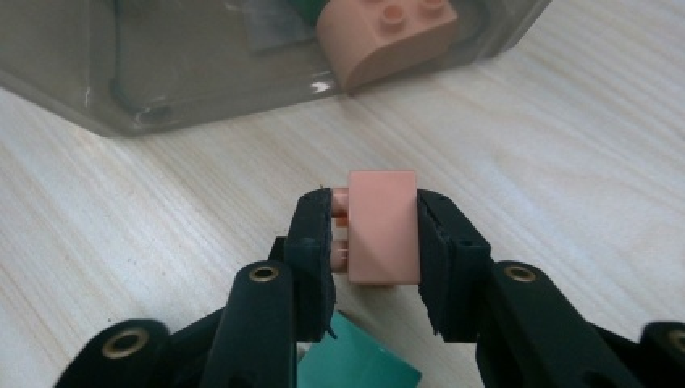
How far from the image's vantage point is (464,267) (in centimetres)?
7.1

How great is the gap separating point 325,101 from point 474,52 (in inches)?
2.73

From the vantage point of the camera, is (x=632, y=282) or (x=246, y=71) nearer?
(x=632, y=282)

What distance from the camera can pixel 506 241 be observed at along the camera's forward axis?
13.1cm

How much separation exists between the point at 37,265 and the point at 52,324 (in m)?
0.024

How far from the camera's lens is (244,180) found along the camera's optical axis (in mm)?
141

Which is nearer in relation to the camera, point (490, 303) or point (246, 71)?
point (490, 303)

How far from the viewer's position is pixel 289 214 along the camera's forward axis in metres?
0.136

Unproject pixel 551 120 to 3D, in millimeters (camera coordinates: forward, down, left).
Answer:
(145, -30, -87)

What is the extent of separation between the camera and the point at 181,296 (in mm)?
128

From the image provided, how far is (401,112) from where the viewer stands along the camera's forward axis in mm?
148

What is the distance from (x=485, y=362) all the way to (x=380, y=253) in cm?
3.5

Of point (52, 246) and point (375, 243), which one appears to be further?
point (52, 246)

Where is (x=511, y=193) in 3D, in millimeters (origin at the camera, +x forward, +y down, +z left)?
(136, 0, -66)

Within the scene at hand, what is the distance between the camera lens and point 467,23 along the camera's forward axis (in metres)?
0.153

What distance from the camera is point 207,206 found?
138 mm

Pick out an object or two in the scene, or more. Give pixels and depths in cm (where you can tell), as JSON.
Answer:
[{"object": "pale pink toy brick", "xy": [383, 225], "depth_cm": 9.5}, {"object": "wooden table", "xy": [582, 146], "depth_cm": 14.1}, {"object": "clear plastic bin", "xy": [201, 89]}]

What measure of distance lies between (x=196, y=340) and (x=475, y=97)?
5.42 inches
